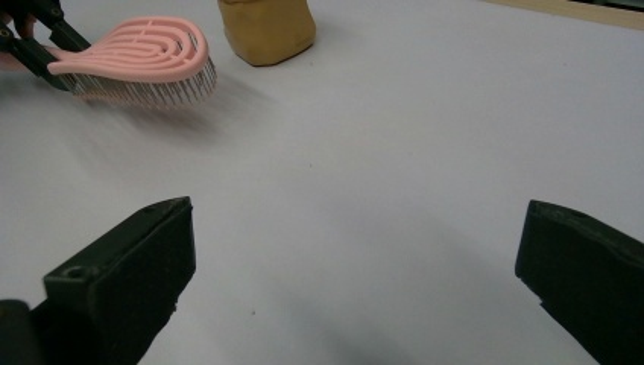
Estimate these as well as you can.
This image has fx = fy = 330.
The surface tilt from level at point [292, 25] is 87 degrees.
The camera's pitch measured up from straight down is 41 degrees.
